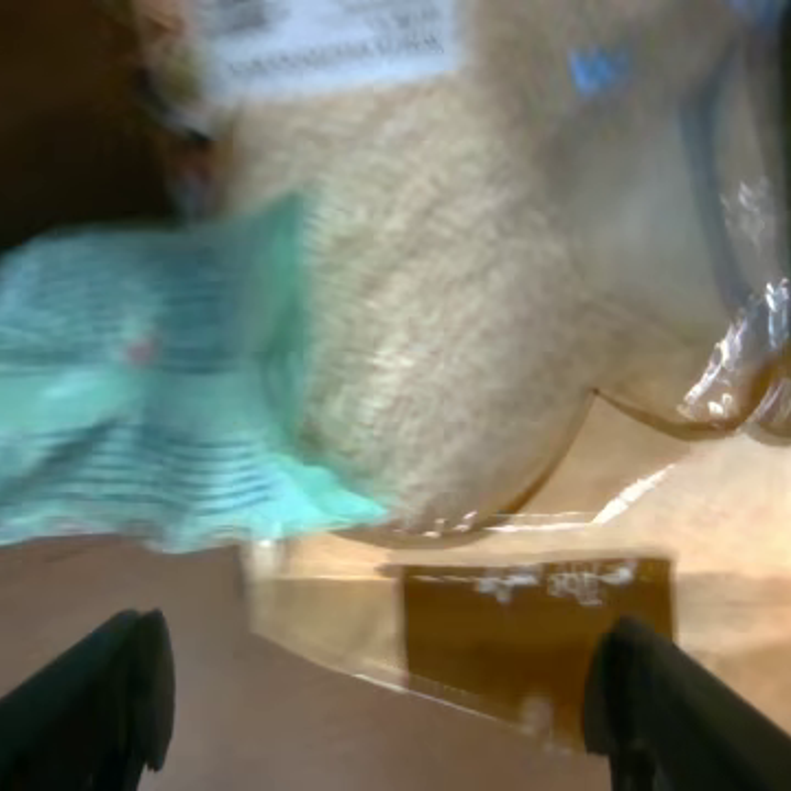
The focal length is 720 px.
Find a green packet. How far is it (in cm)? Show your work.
Pixel: (78, 372)
Edge pixels: (43, 238), (72, 534)
Apparent size = √((72 − 43)² + (534 − 238)²) = 297 px
Physical size ≈ 6.4 cm
Depth = focal length × physical size / apparent size = 720 × 6.4 / 297 = 15.5 cm
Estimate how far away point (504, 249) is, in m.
0.134
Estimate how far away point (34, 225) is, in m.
0.167
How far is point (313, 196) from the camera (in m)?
0.133
